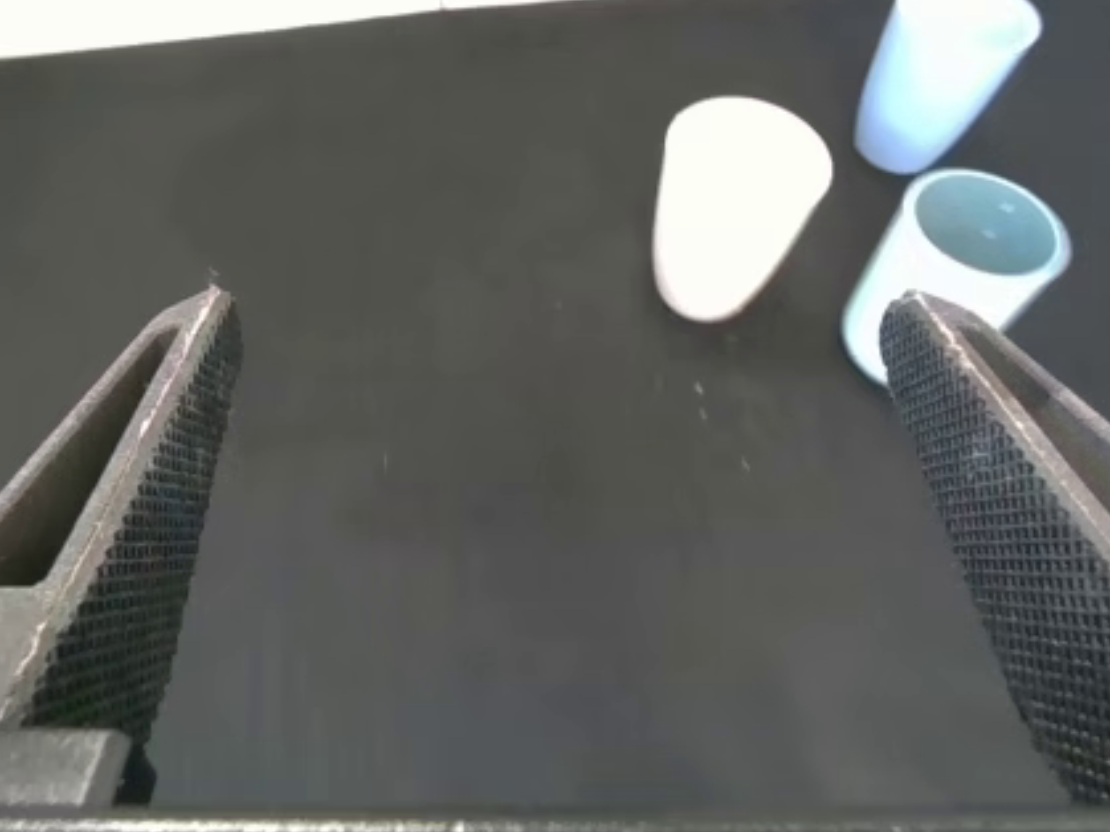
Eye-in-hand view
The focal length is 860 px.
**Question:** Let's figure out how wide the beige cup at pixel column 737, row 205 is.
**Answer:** 7.4 centimetres.

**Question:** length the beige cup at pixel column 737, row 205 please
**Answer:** 11.2 centimetres.

